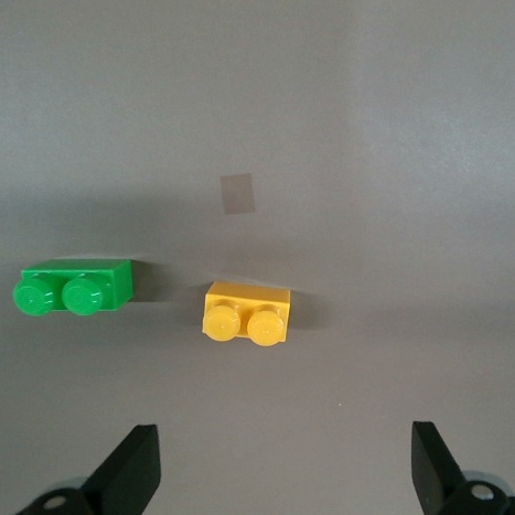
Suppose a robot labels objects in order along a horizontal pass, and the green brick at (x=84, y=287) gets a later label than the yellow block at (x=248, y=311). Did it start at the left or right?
right

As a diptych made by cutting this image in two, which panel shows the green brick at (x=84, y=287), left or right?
left

